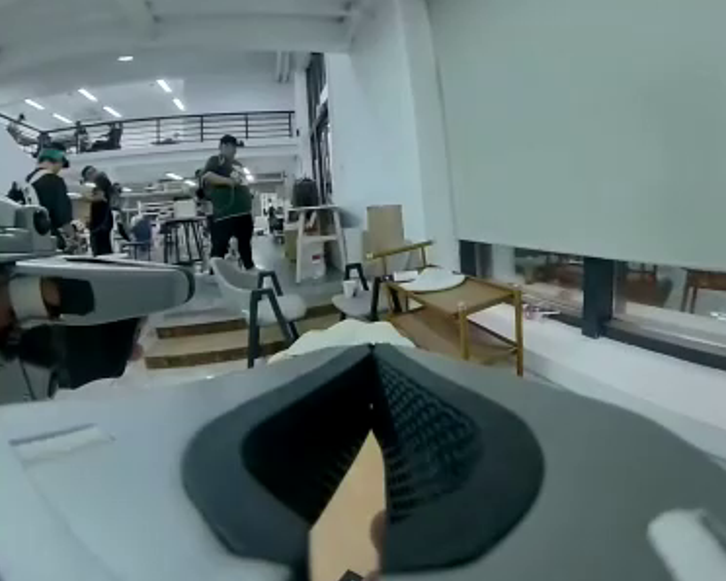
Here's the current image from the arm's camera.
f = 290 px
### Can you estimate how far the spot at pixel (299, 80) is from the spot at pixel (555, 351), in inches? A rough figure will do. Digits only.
194

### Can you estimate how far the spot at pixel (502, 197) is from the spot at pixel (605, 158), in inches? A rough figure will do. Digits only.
23

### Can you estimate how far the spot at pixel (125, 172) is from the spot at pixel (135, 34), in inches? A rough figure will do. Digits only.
117

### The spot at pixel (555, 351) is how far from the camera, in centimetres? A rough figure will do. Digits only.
107

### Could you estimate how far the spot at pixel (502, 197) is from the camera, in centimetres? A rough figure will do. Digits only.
135

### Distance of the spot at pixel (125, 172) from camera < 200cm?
no

